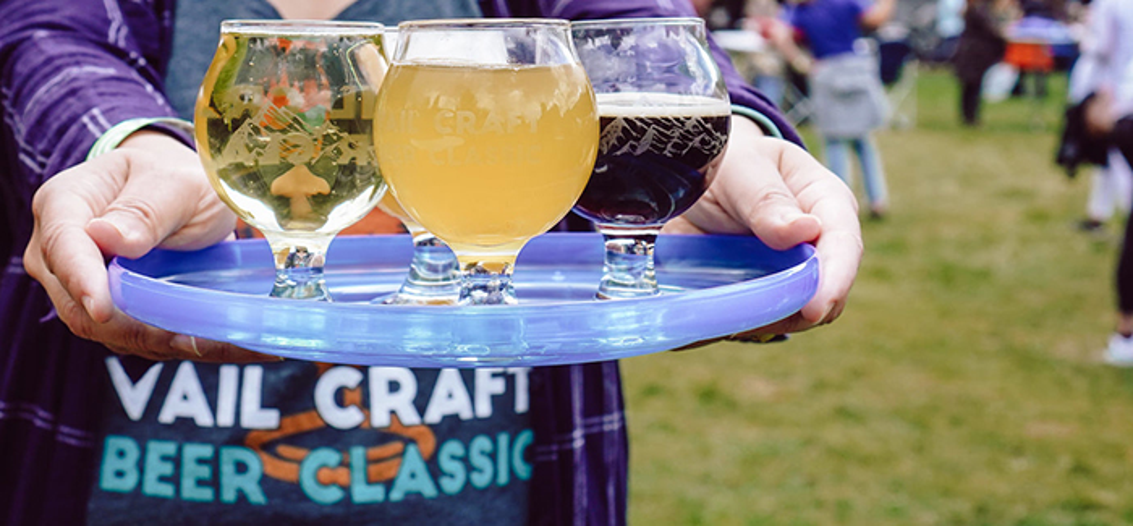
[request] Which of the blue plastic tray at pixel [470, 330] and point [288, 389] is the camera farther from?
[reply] Depth comparison of the blue plastic tray at pixel [470, 330] and point [288, 389]: the farther is point [288, 389].
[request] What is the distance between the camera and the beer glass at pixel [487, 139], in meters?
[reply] The camera is separated from the beer glass at pixel [487, 139] by 0.705 m.
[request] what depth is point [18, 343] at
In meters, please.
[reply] The range from the camera to point [18, 343] is 0.961 m.
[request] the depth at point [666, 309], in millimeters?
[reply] In this image, the depth of point [666, 309] is roughly 692 mm.
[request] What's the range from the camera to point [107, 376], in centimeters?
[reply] Seen from the camera, point [107, 376] lies at a depth of 96.0 cm.
